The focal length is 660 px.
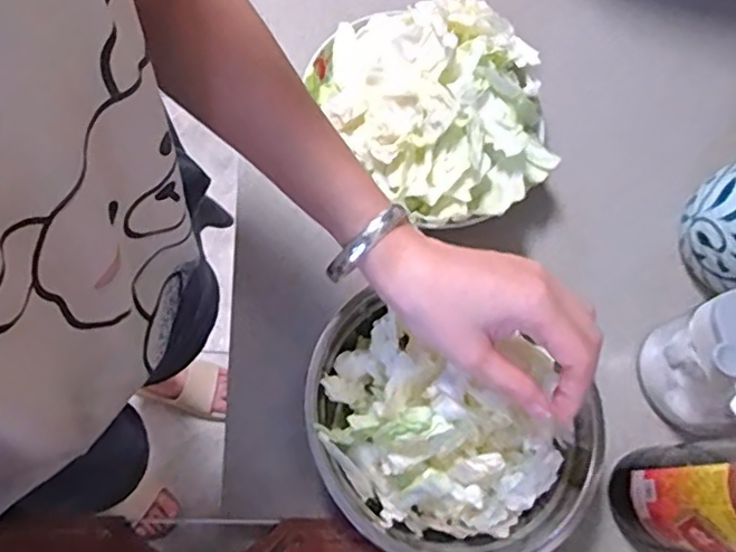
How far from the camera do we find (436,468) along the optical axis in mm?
410

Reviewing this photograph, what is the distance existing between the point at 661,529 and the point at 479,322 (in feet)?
0.656

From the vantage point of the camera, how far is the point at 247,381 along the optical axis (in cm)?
47.4

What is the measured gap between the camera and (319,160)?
35.5 centimetres

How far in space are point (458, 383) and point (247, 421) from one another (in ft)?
0.526

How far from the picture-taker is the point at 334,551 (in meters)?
0.419

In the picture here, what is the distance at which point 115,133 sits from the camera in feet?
0.857

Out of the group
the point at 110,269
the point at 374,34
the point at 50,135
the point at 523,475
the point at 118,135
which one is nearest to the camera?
the point at 50,135

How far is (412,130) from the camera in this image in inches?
18.97

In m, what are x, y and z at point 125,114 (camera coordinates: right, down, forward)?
(-0.101, -0.067, 0.258)

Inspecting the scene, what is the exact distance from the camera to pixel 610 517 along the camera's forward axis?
0.487 m

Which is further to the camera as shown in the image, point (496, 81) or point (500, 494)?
point (496, 81)

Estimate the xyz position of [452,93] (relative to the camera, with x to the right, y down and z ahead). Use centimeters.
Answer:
(5.7, -13.0, 47.6)

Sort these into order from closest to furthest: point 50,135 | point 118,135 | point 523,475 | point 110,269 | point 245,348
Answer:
1. point 50,135
2. point 118,135
3. point 110,269
4. point 523,475
5. point 245,348

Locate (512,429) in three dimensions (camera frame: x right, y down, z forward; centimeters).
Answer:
(8.2, 9.0, 41.3)

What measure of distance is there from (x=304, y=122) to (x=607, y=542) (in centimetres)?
34.7

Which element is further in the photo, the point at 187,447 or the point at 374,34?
the point at 187,447

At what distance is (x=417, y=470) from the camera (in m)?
0.413

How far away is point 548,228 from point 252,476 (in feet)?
0.985

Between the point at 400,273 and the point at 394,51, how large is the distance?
0.226m

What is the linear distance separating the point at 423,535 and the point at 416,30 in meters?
0.348

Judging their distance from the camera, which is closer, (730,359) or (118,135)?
(118,135)

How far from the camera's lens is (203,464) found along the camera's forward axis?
1.248m
